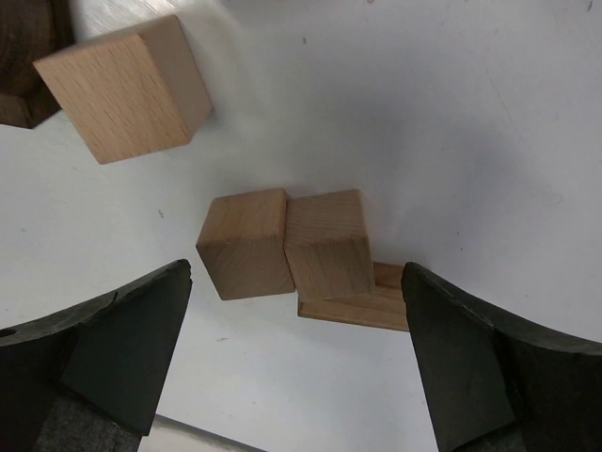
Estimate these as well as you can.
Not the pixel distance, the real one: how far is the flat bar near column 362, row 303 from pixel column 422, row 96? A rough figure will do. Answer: About 4 inches
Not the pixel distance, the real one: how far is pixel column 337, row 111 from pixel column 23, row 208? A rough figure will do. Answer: About 5 inches
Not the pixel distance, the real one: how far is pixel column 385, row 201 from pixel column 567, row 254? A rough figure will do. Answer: About 4 inches
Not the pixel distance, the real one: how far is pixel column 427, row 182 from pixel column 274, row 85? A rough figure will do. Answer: About 3 inches
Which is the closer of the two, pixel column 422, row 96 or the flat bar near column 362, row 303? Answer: Pixel column 422, row 96
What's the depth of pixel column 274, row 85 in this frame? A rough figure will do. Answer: About 5 inches
